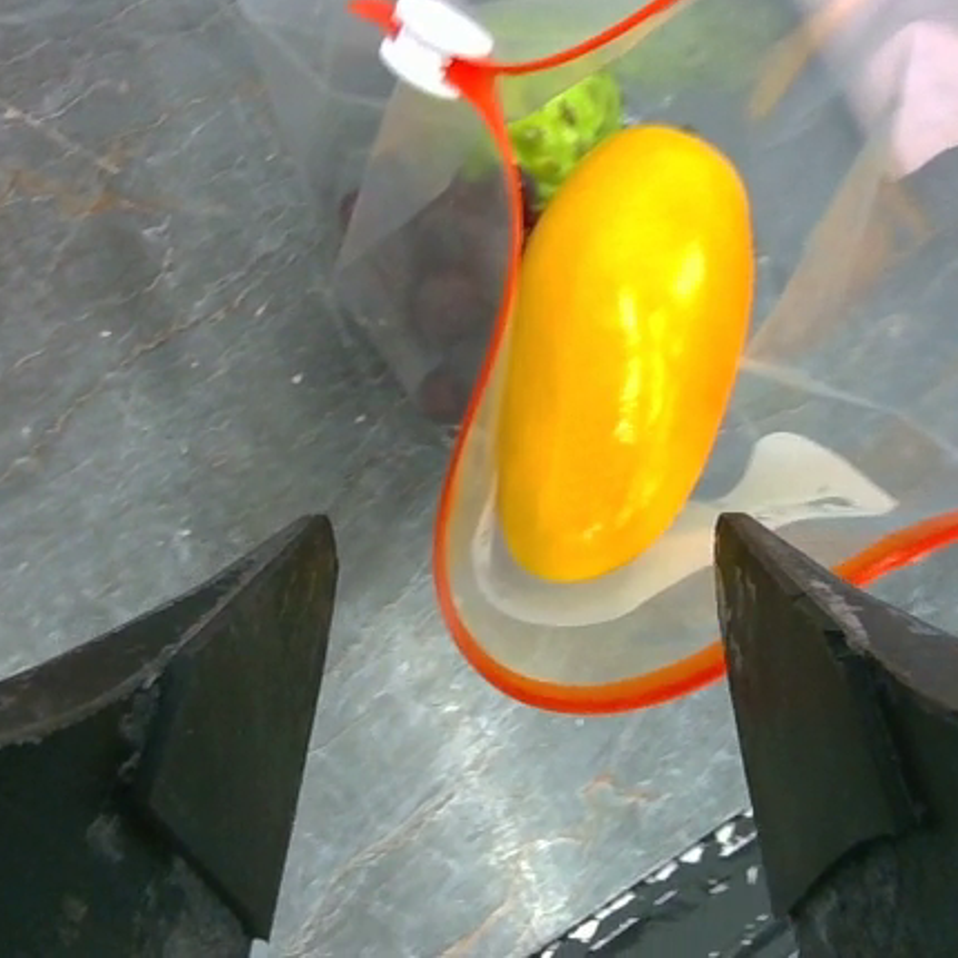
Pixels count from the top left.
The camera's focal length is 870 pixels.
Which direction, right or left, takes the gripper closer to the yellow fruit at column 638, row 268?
right
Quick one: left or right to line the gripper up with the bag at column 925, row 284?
right
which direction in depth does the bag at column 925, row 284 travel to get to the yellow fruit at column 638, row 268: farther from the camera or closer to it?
closer
